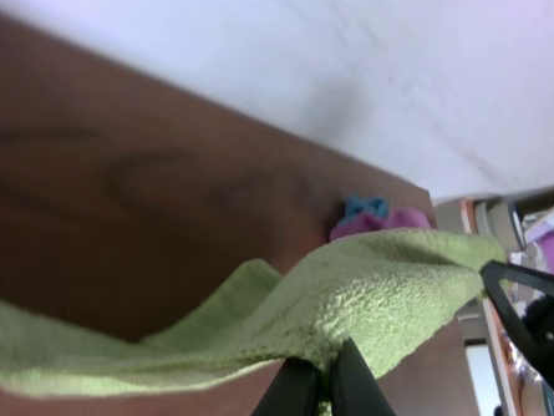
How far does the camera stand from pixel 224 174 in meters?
0.418

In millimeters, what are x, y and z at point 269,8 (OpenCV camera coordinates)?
(-6, -176, 359)

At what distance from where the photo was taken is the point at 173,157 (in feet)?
1.224

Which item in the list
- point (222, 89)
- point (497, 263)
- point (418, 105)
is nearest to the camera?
point (497, 263)

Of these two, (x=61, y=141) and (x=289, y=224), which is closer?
(x=61, y=141)

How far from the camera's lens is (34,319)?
25.5 centimetres

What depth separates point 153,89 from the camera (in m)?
0.376

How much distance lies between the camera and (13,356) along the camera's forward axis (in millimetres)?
236

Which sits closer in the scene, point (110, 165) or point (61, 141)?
point (61, 141)

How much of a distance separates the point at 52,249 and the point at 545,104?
31.09 inches

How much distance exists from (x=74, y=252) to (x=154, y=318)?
7.6 centimetres

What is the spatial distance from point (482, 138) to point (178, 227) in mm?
661

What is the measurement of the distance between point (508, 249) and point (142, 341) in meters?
1.258

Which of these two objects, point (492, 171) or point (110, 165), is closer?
point (110, 165)

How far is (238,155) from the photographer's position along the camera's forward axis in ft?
1.454

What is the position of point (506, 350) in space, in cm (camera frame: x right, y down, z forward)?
(67.6, 42.2, 111.7)

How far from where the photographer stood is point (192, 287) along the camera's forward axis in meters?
0.351

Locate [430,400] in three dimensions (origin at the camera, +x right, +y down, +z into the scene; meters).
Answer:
(0.265, 0.334, 0.668)

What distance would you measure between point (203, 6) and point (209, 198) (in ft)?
0.543

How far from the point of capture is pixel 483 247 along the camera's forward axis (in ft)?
0.904

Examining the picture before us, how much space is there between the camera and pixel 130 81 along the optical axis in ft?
1.176

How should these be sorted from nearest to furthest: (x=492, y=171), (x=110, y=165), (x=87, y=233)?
(x=87, y=233) < (x=110, y=165) < (x=492, y=171)

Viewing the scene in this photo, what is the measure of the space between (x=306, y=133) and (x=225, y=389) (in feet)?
1.145
